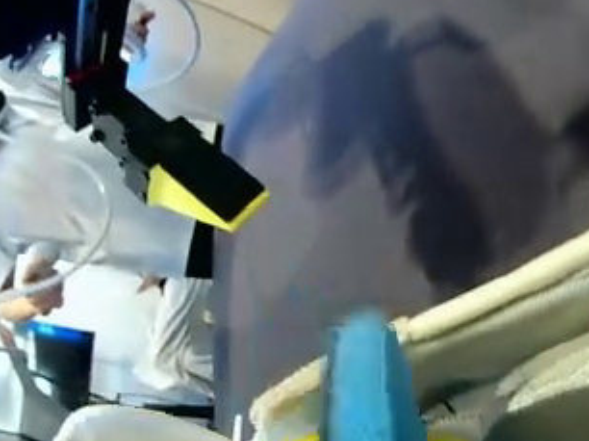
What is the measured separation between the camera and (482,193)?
0.19 meters

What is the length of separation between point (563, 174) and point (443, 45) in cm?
15.0

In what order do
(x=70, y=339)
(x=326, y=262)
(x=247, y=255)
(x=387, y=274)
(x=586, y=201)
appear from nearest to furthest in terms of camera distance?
1. (x=586, y=201)
2. (x=387, y=274)
3. (x=326, y=262)
4. (x=247, y=255)
5. (x=70, y=339)

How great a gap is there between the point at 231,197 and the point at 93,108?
6.9cm

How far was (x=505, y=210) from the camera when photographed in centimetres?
17.3

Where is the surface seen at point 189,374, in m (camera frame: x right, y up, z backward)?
(-0.504, -0.679, -1.727)

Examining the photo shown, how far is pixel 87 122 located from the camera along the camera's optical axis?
14.9 cm

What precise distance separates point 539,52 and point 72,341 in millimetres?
2875

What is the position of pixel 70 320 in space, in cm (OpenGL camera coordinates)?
(-152.2, -58.4, -234.9)

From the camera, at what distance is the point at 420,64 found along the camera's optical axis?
0.27m

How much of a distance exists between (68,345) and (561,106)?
114.27 inches

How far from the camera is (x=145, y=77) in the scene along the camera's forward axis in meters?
1.84

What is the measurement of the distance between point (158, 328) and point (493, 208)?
1850 millimetres

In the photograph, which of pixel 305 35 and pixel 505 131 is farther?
pixel 305 35

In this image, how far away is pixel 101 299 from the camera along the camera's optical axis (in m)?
2.37

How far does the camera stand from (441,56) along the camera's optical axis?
0.25m

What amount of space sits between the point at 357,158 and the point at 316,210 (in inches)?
2.39

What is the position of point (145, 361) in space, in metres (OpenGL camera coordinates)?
(-0.812, -0.696, -1.948)

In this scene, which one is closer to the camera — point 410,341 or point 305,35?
point 410,341

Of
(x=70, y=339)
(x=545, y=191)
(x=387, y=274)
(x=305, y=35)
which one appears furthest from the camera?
(x=70, y=339)

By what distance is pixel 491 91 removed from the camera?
0.20m

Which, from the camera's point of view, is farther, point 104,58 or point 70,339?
point 70,339

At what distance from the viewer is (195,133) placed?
13.9 centimetres
